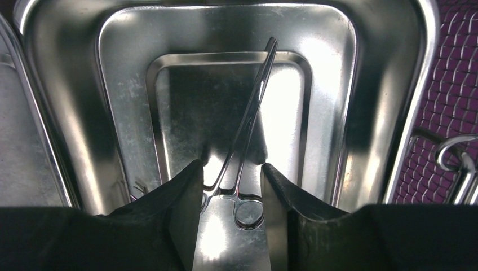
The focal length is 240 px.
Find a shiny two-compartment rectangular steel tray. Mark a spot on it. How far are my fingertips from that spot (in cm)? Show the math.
Where the fingertips would meet: pixel (231, 168), depth: about 14.9 cm
Shiny two-compartment rectangular steel tray: pixel (113, 52), depth: about 13.3 cm
Ahead = object depth - fingertip depth = 13.3 - 14.9 = -1.6 cm
Right of the fingertips: about -6.4 cm
Down from the fingertips: about -6.5 cm
Distance = sqrt(ahead^2 + right^2 + down^2) = sqrt((-1.6)^2 + (-6.4)^2 + (-6.5)^2) = 9.3 cm
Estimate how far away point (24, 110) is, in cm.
14.0
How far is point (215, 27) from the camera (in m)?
0.130
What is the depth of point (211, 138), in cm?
15.6
